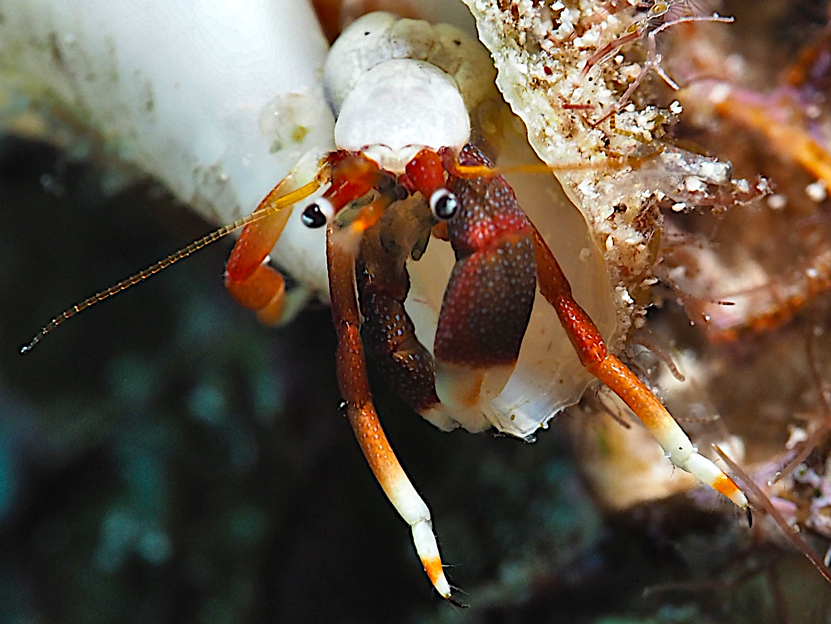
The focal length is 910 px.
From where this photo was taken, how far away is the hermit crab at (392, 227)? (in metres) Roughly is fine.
0.04 m.
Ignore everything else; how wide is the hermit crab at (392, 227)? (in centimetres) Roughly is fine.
2 cm.
